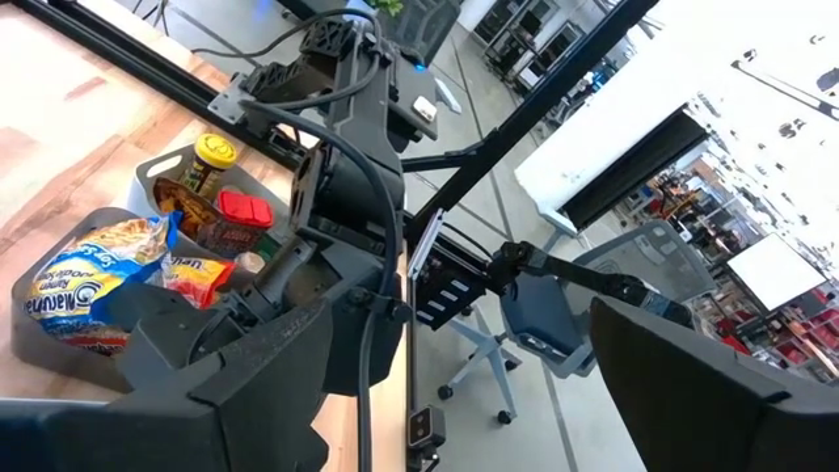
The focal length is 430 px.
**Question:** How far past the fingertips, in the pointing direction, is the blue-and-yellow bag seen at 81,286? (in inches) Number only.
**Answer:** 7.7

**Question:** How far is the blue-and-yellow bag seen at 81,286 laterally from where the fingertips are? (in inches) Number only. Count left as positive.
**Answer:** 10.8

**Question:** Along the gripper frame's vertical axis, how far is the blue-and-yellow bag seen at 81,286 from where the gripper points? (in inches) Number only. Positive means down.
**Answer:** 3.5

